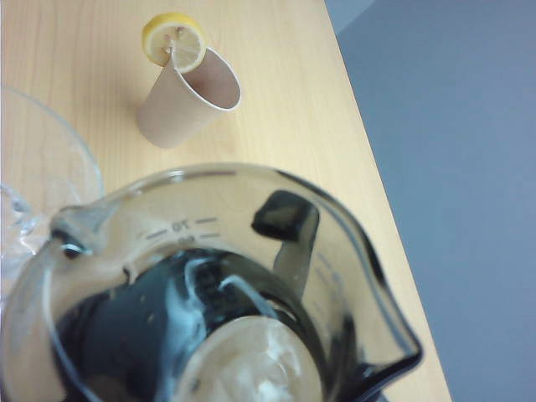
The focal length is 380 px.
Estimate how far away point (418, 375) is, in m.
0.558
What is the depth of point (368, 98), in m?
2.290
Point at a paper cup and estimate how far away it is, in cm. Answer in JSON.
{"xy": [182, 102], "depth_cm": 34.0}
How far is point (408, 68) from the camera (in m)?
2.132
